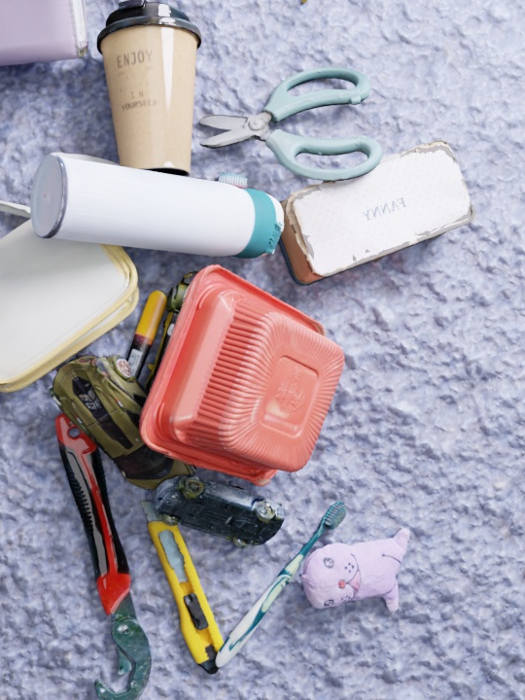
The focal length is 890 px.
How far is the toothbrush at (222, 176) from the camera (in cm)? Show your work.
Edges: (56, 151), (248, 184)
True size across the view ≈ 17.9 cm
Size in the image = √((248 - 56)² + (184 - 151)²) = 195 px
Depth = focal length × true size / size in the image = 890 × 17.9 / 195 = 81.7 cm
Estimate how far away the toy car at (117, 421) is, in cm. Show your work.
Edges: (76, 359), (157, 486)
True size across the view ≈ 13.2 cm
Size in the image = √((157 - 76)² + (486 - 359)²) = 151 px
Depth = focal length × true size / size in the image = 890 × 13.2 / 151 = 77.8 cm
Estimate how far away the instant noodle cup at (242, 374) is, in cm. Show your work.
Edges: (266, 291), (200, 467)
True size across the view ≈ 16.0 cm
Size in the image = √((266 - 200)² + (467 - 291)²) = 188 px
Depth = focal length × true size / size in the image = 890 × 16.0 / 188 = 75.7 cm
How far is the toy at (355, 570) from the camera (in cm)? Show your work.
Edges: (302, 570), (398, 570)
True size across the view ≈ 8.9 cm
Size in the image = 398 - 302 = 96 px
Depth = focal length × true size / size in the image = 890 × 8.9 / 96 = 82.5 cm
